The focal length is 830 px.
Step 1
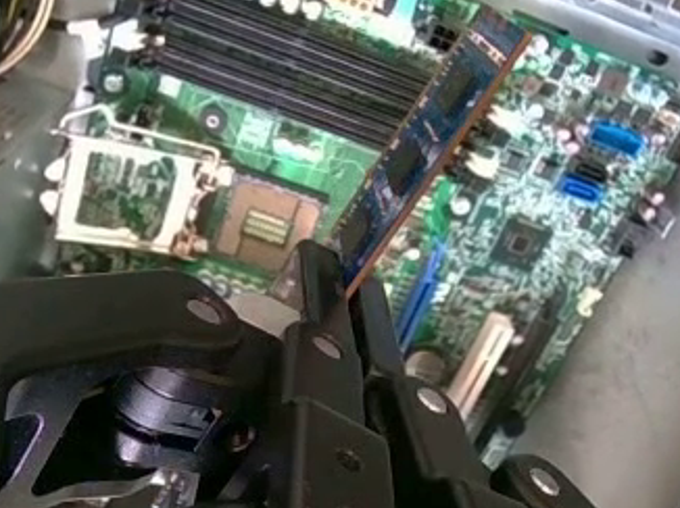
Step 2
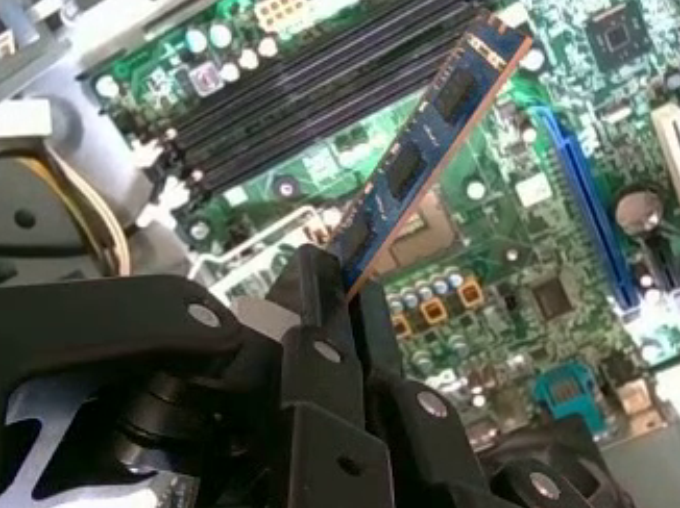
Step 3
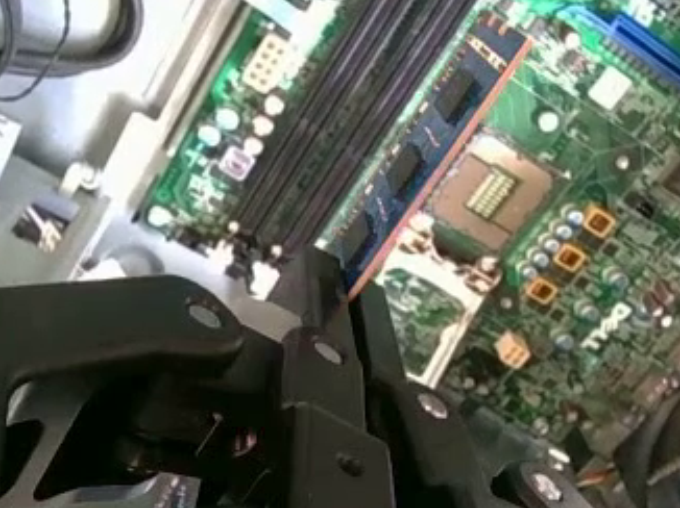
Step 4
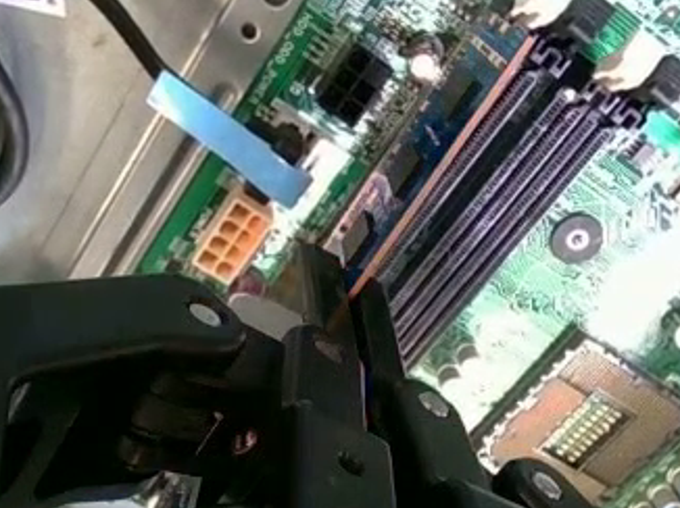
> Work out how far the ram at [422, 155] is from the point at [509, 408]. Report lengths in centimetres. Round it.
Taking depth into account, the ram at [422, 155] and the point at [509, 408] are 7 cm apart.
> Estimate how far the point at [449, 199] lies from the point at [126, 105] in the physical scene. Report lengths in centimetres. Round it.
Between the point at [126, 105] and the point at [449, 199], the distance is 8 cm.
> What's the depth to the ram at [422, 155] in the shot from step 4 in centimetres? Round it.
The distance between the lens and the ram at [422, 155] in the shot from step 4 is 18 cm.
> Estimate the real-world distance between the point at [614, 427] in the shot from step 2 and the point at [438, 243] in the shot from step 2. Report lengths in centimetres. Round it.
The distance from the point at [614, 427] in the shot from step 2 to the point at [438, 243] in the shot from step 2 is 12 cm.
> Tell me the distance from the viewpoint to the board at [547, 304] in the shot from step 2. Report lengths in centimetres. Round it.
The board at [547, 304] in the shot from step 2 is at a depth of 39 cm.
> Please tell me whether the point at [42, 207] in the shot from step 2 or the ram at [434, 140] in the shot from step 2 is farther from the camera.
Seen from the camera, of the point at [42, 207] in the shot from step 2 and the ram at [434, 140] in the shot from step 2 the further one is the point at [42, 207] in the shot from step 2.
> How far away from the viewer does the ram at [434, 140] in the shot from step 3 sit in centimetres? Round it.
Along the camera's viewing axis, the ram at [434, 140] in the shot from step 3 is 16 cm out.
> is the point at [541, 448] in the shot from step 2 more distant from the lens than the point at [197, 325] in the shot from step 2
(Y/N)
Y
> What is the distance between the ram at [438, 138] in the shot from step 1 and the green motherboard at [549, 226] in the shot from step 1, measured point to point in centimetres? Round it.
The direct distance between the ram at [438, 138] in the shot from step 1 and the green motherboard at [549, 226] in the shot from step 1 works out to 23 cm.
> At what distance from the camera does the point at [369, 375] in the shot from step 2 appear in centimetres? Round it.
The point at [369, 375] in the shot from step 2 has a depth from the camera of 13 cm.
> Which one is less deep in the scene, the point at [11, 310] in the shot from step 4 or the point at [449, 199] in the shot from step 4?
Of the point at [449, 199] in the shot from step 4 and the point at [11, 310] in the shot from step 4, the one nearer the lens is the point at [11, 310] in the shot from step 4.
